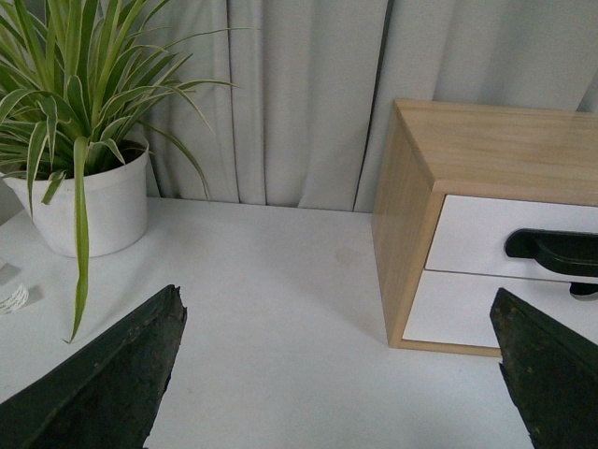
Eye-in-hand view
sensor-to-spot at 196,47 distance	52.2 centimetres
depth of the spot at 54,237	51.1 centimetres
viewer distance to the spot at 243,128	59.1 centimetres
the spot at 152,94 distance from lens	48.7 centimetres
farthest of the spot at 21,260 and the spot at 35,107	The spot at 21,260
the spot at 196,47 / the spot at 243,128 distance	13.1 centimetres
